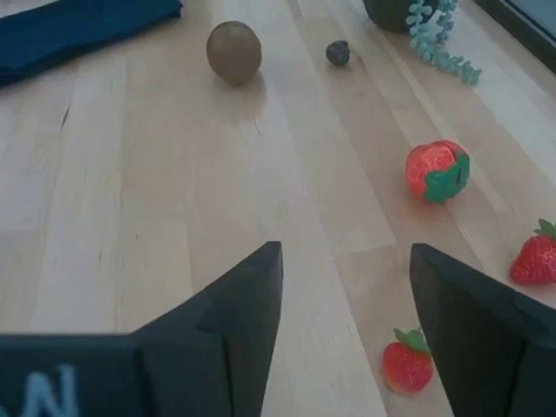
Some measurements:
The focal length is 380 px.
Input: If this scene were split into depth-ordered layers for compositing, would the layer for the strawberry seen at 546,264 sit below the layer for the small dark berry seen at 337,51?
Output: no
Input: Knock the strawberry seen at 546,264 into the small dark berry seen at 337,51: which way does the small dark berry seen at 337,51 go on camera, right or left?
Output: left
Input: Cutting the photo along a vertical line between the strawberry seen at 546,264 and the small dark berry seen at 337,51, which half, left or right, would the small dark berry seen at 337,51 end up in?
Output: left
